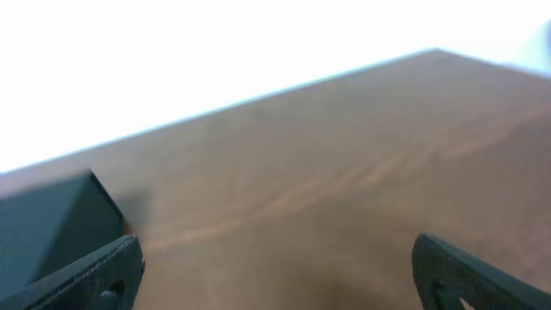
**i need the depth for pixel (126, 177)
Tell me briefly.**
Depth: 446mm.

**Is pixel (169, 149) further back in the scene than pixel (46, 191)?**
yes

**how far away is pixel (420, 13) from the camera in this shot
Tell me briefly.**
It's roughly 611mm from the lens.

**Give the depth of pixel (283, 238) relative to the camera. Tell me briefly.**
288mm from the camera.

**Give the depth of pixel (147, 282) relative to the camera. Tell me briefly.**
I'd say 278mm.

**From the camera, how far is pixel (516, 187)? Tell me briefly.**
Maybe 283mm.

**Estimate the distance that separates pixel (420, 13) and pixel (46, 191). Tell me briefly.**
I'd say 739mm.

